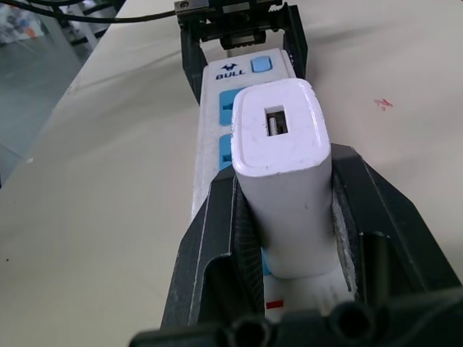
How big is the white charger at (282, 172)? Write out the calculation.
Physical size ~ 5.9 cm
Edges: (276, 80), (289, 278)
Size in the image = sqrt((289 - 276)**2 + (278 - 80)**2) = 198 px
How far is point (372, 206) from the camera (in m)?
0.07
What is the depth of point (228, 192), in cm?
7.8
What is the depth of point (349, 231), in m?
0.07
